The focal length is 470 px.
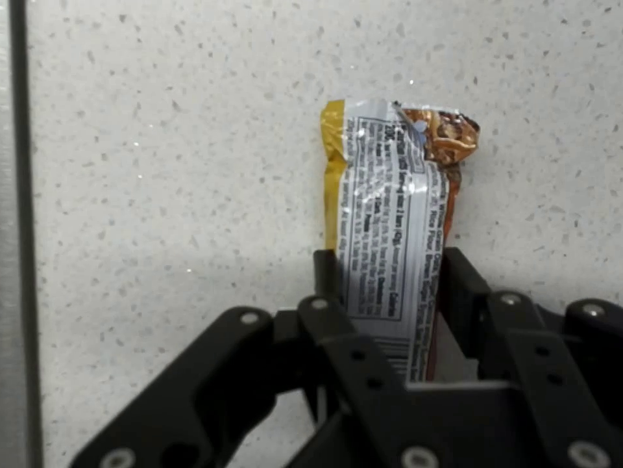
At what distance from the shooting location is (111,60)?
0.180m

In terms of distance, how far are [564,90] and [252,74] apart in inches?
4.62

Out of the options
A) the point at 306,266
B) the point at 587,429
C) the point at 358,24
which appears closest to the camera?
the point at 587,429

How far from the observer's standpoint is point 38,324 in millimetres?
204

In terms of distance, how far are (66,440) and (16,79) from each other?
15.9 centimetres

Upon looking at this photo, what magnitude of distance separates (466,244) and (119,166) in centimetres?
14.3

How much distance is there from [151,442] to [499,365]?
0.073 metres

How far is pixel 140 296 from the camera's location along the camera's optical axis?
0.200 metres

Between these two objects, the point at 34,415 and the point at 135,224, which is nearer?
the point at 135,224

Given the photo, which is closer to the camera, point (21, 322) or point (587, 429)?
point (587, 429)

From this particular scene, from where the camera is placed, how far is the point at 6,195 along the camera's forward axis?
19.1 centimetres

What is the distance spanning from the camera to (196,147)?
0.610ft

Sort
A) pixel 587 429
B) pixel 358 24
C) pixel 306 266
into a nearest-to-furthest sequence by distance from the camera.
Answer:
1. pixel 587 429
2. pixel 358 24
3. pixel 306 266

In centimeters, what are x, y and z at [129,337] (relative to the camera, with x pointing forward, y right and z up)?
(20.4, -7.9, -4.5)

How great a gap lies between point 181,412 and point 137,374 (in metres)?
0.135

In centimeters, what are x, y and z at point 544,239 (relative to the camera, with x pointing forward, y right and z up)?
(19.2, 9.3, -0.2)

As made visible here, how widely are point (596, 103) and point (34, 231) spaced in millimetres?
228

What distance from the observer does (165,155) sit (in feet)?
0.613

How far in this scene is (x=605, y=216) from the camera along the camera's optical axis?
0.189 metres

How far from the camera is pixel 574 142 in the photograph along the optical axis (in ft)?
0.600

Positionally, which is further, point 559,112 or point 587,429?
point 559,112

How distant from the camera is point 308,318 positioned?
0.119m

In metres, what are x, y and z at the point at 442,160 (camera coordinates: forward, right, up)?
(0.156, 0.043, 0.024)
